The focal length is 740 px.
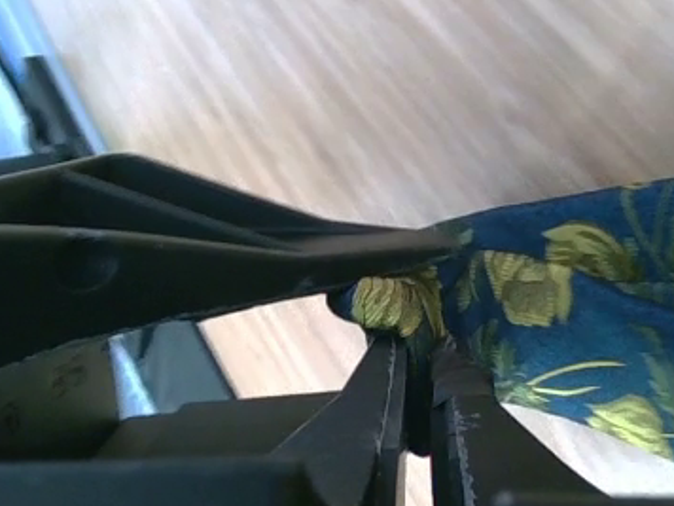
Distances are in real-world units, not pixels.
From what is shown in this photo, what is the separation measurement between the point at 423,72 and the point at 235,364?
193 mm

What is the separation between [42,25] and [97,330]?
0.418 metres

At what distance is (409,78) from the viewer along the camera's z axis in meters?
0.186

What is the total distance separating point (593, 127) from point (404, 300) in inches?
1.97

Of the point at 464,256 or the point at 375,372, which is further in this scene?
the point at 464,256

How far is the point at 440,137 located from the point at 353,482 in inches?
4.64

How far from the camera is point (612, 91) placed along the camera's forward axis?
0.440ft

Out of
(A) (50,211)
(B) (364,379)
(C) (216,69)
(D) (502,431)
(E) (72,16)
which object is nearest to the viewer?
(D) (502,431)

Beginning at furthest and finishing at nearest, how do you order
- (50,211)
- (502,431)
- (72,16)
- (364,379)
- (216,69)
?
(72,16) > (216,69) > (50,211) > (364,379) > (502,431)

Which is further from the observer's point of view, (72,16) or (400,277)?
(72,16)

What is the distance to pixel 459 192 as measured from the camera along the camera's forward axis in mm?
179

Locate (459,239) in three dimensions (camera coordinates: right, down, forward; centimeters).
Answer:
(2.7, -0.3, 16.0)

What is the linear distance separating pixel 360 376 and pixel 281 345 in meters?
0.172

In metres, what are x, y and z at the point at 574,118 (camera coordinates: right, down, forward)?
(0.047, -0.027, 0.144)

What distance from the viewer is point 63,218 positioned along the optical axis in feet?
0.494

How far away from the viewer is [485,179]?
0.170 meters

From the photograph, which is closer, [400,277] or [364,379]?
[364,379]

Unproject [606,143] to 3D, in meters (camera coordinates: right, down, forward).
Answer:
(0.052, -0.021, 0.138)

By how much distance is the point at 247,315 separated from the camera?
1.024 feet

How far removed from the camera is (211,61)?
28.2 cm

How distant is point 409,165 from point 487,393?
0.311ft

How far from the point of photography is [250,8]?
24.7 centimetres

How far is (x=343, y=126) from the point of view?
21.6cm
